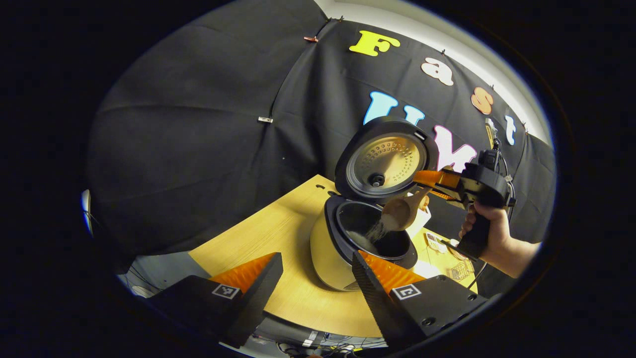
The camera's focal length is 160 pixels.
**Work out how far the rice cooker at 347,243 is from the inner pot at 372,233. Measure in inches. No need to be exact. Leave out the unit.**
8

**Between point 275,73 and the wooden table at 263,238, how far is it, in inches? No need to be exact. Leave out the unit.**
35

**distance point 270,92 and point 228,123
Measure in inches. No need to be exact. Leave out the unit.**
12

**In this photo, does the rice cooker at 347,243 lie less than 24 in from the point the shot was taken from? (Y/N)**
Y

**What is the distance between the camera and the inner pot at 372,233, in inches? No need to be exact. Leave out the unit.**
17

